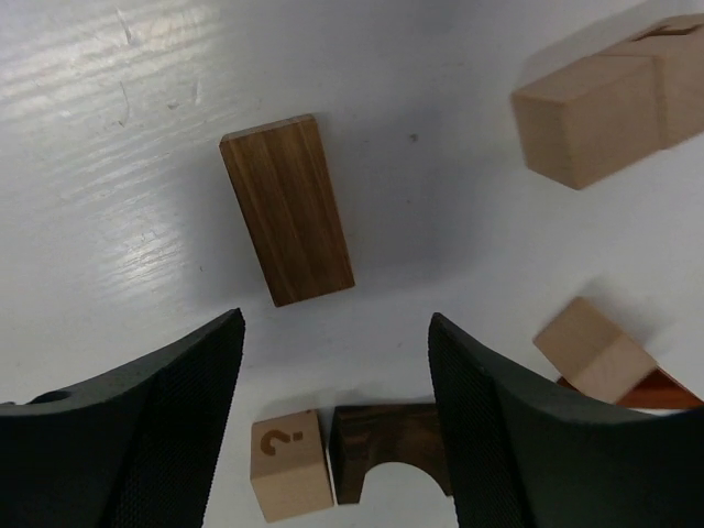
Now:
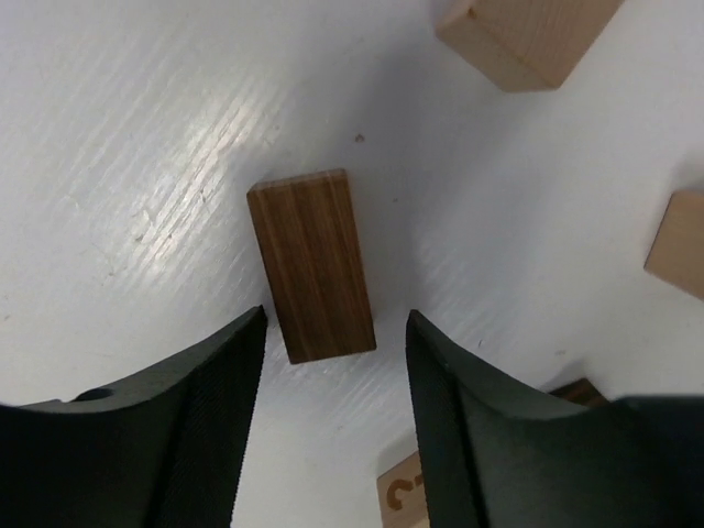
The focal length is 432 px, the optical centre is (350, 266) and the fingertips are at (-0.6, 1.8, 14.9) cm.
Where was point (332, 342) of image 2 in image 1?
[313, 282]
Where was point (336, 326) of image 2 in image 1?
[315, 266]
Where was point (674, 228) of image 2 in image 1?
[568, 322]
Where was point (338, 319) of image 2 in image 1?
[317, 260]
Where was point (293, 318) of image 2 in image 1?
[274, 264]
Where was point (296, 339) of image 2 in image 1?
[279, 283]
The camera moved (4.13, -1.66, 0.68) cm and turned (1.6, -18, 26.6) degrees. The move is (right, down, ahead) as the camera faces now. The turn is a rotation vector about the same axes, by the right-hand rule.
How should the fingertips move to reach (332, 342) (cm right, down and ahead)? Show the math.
In image 1: (313, 282)
Lens distortion: small
Without the rotation = (313, 282) rotated by (-1.6, 18, -26.6) degrees = (460, 278)
Shift in x = 460 - 332 = 128 px
Pixels from centre = 460 - 350 = 110 px
Depth = (focal length * move right - pixels from centre * move ahead) / shift = (432 * 4.13 - 110 * 0.68) / 128 = (1784.16 - 74.8) / 128 = 1709.36 / 128 = 13.4 cm
Right of the camera = (x - centre x) * depth / focal length = (332 - 350) * 13.4 / 432 = -0.6 cm
Down from the camera = (y - centre y) * depth / focal length = (342 - 266) * 13.4 / 432 = 2.4 cm
From the fingertips = (right, down, depth) - fingertips = (-0.6, 2.4, 13.4) - (-0.6, 1.8, 14.9) = (0.0, 0.6, -1.5) cm
Is that point where the fingertips would close? yes
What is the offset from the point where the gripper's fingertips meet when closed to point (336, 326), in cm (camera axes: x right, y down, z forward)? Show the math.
In image 1: (315, 266)
Lens distortion: small
Without the rotation = (315, 266) rotated by (-1.6, 18, -26.6) degrees = (454, 262)
Shift in x = 454 - 336 = 118 px
Pixels from centre = 454 - 350 = 104 px
Depth = (focal length * move right - pixels from centre * move ahead) / shift = (432 * 4.13 - 104 * 0.68) / 118 = (1784.16 - 70.72) / 118 = 1713.44 / 118 = 14.5 cm
Right of the camera = (x - centre x) * depth / focal length = (336 - 350) * 14.5 / 432 = -0.5 cm
Down from the camera = (y - centre y) * depth / focal length = (326 - 266) * 14.5 / 432 = 2.0 cm
From the fingertips = (right, down, depth) - fingertips = (-0.5, 2.0, 14.5) - (-0.6, 1.8, 14.9) = (0.1, 0.2, -0.4) cm
Is that point where the fingertips would close? yes
